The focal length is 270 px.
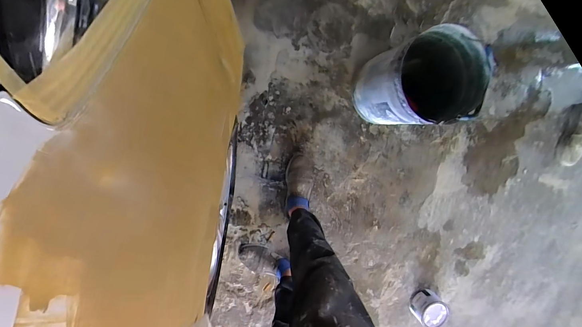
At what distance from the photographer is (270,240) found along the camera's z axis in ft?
3.597

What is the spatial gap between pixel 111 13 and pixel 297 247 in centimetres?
68.5

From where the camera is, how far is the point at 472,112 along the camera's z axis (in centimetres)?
76.5

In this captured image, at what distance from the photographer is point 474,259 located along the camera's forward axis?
124.7 cm

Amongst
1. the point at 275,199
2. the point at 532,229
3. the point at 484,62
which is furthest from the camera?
the point at 532,229

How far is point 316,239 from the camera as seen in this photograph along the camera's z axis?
78.7 centimetres

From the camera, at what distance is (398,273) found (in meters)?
1.198

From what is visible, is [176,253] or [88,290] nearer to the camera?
[88,290]

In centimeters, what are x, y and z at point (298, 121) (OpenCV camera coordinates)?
(3.0, -16.1, 103.0)

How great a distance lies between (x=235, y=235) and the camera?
107.4cm

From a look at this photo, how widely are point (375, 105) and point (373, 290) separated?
32.20 inches

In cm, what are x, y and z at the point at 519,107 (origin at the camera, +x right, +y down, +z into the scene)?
(93.4, -22.8, 110.7)

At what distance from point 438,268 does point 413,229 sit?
0.247 meters

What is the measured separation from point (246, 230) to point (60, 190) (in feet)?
3.026

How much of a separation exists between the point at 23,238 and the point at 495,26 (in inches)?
55.60

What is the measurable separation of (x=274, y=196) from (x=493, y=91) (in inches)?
40.14

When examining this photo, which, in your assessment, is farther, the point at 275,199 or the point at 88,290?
the point at 275,199

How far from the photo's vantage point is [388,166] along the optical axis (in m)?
1.104

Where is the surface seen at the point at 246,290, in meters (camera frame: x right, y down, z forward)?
(-0.184, 0.524, 1.110)

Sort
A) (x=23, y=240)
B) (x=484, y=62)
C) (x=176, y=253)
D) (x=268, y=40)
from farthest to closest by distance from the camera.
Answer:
(x=268, y=40)
(x=484, y=62)
(x=176, y=253)
(x=23, y=240)

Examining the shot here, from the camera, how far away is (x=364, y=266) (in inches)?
46.06

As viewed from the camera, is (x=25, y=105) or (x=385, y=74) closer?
(x=25, y=105)

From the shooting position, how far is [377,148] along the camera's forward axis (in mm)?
1086
